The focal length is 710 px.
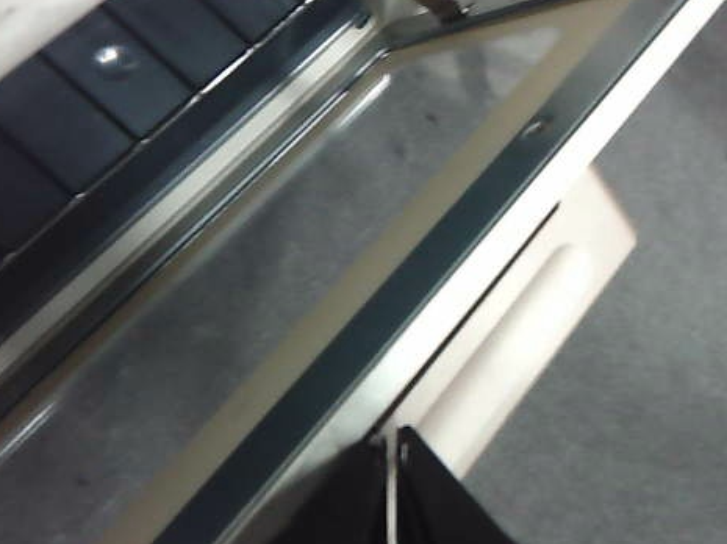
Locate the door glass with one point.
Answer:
(269, 311)

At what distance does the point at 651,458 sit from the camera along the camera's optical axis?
31.5cm

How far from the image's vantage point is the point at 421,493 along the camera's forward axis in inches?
3.68

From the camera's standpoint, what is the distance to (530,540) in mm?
296

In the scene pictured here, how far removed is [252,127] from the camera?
0.943 feet

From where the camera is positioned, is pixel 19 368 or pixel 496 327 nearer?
pixel 496 327

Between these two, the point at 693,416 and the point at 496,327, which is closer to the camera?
the point at 496,327

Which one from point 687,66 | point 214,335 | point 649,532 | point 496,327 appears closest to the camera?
point 496,327

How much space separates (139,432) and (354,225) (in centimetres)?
11.8

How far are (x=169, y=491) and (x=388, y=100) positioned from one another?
21.1 cm

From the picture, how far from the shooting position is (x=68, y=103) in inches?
9.60

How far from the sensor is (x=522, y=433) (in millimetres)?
306

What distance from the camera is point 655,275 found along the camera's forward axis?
33.8 cm

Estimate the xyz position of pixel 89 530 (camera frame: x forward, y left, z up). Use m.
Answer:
(0.265, 0.100, -0.095)

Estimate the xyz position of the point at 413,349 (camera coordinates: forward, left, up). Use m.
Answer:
(0.117, -0.008, -0.013)

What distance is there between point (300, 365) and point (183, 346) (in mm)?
164

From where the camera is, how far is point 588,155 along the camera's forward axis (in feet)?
0.418

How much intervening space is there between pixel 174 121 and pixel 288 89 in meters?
0.051
